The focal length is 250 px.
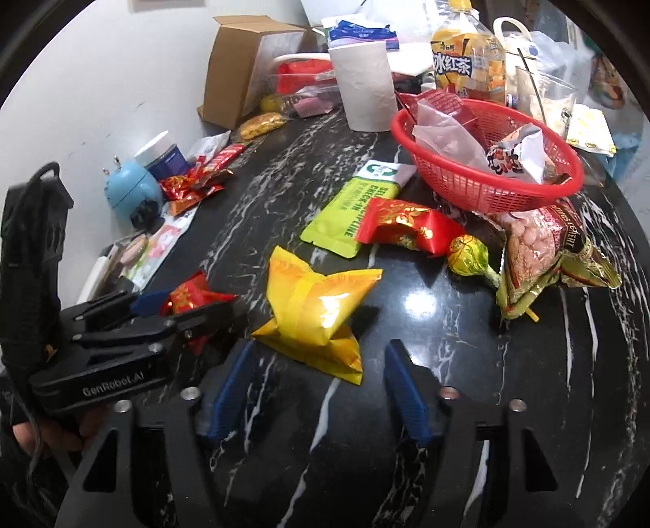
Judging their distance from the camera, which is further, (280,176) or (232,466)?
(280,176)

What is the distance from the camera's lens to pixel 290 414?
13.0 cm

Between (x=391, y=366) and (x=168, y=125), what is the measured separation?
55.4cm

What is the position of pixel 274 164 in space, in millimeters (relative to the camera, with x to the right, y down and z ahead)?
(-62, -152, 310)

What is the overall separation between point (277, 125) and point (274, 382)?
0.43 m

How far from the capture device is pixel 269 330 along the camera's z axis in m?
0.14

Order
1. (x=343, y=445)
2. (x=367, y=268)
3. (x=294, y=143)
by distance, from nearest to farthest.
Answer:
(x=343, y=445) → (x=367, y=268) → (x=294, y=143)

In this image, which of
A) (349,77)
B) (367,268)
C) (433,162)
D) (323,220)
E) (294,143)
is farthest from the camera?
(294,143)

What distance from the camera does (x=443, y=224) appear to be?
0.15 metres

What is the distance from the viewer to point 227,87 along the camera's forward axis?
360mm

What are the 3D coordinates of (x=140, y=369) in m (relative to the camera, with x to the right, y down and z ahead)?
(-0.081, 0.041, 0.086)

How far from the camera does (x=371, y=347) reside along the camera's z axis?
0.464 ft

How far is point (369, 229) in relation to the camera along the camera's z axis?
0.581 ft

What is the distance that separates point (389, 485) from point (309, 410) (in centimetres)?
6.4

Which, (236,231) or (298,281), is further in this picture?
(236,231)

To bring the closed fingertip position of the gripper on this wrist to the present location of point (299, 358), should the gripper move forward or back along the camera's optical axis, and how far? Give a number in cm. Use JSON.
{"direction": "forward", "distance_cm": 2.0}

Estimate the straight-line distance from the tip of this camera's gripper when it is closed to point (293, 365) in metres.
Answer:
0.03

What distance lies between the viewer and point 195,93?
0.40 meters

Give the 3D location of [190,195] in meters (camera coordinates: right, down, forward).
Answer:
(-0.181, -0.115, 0.305)

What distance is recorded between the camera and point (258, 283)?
195 millimetres

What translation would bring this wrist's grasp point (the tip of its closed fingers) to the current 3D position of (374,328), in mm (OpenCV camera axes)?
(32, -5, 19)

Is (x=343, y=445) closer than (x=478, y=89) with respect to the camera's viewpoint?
Yes

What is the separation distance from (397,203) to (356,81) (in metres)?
0.20

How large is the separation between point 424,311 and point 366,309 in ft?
0.12

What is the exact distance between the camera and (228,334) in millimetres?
175

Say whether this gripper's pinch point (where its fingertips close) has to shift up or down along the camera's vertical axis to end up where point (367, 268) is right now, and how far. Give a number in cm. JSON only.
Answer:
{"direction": "up", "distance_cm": 4.3}

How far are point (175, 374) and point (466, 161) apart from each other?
0.901 ft
